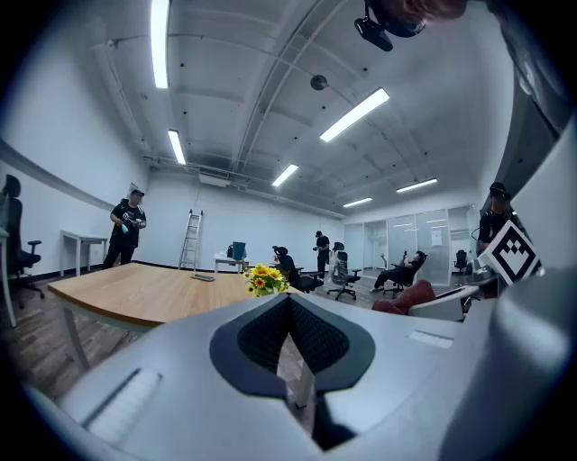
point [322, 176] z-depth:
483 cm
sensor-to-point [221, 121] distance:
231 cm
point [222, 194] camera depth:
431 cm
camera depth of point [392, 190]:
466 cm
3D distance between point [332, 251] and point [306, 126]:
284 cm
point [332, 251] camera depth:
279 cm
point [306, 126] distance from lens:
263 cm
